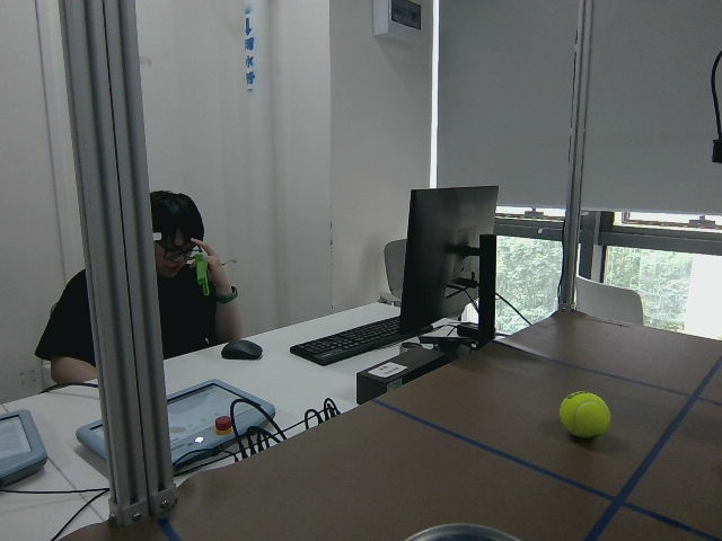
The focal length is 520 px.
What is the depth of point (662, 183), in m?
2.346
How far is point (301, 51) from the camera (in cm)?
241.4
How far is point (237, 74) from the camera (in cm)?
260.6
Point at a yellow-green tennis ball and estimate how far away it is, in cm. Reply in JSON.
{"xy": [584, 416], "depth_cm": 74.3}
